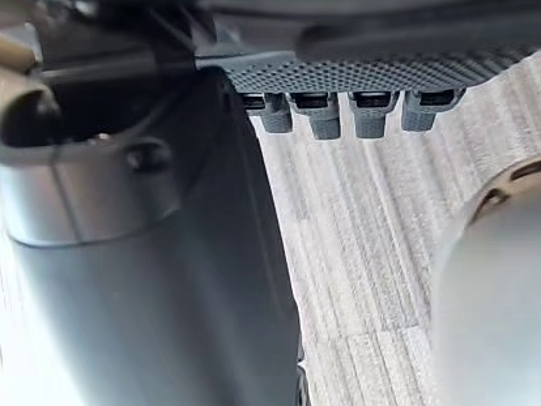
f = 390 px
How far away from the viewer does the spot at (318, 372) sit? I need it in cm.
72.5 centimetres.
Depth reading at the spot at (191, 4)? I need it in cm.
5.1 centimetres.
how far away is the spot at (399, 152) from the camera in this shot
I need it in cm.
62.9 centimetres.
distance from the spot at (191, 4) to the spot at (106, 52)? I need it in cm.
1.2 centimetres.
For this image, determine the depth of the spot at (442, 95). I need it in cm.
9.7 centimetres.
Straight-line distance, the spot at (318, 372) to the spot at (433, 221)? I need it in cm.
35.3 centimetres.
depth of the spot at (433, 221)
I need it in cm.
59.5 centimetres.
